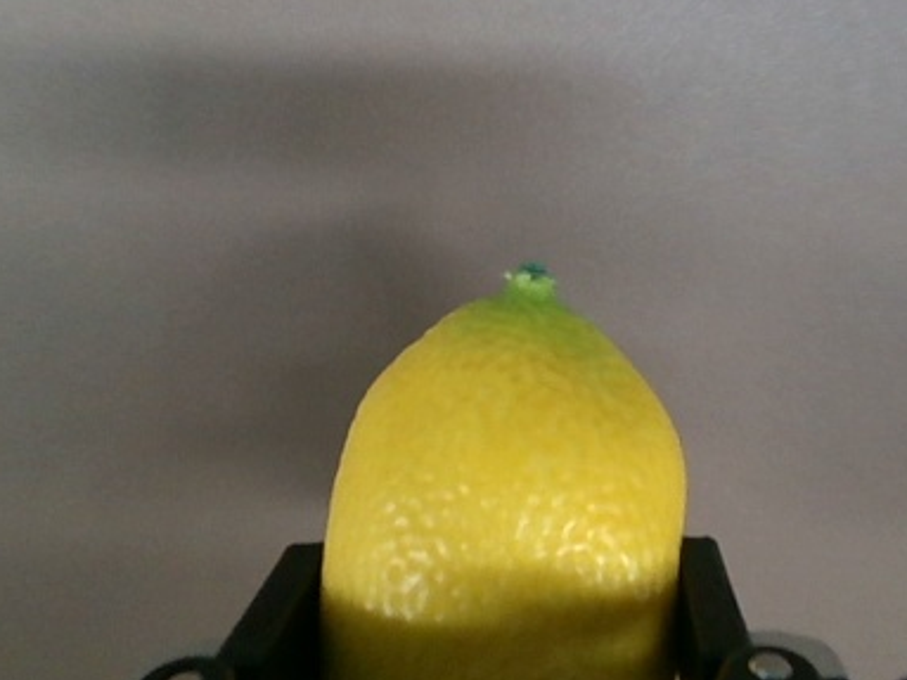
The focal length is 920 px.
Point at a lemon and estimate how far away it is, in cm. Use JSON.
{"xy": [505, 498], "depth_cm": 13.1}
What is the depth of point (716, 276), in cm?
27.8
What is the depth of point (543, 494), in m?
0.131
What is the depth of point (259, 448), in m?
0.287
